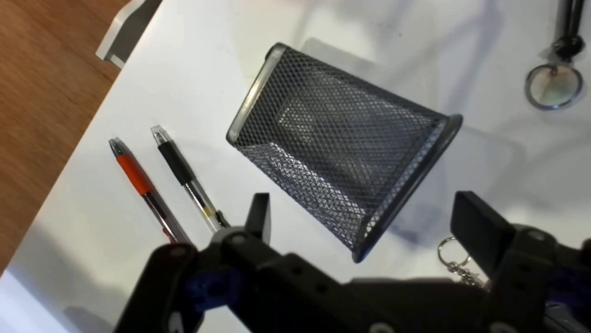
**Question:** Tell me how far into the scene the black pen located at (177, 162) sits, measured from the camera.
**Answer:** Roughly 28.3 cm from the viewpoint.

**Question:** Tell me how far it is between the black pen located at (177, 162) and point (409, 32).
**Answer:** Roughly 20.6 cm in a straight line.

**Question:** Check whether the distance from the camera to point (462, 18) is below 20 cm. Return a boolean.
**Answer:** False

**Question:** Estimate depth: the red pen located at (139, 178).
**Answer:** Roughly 29.0 cm from the viewpoint.

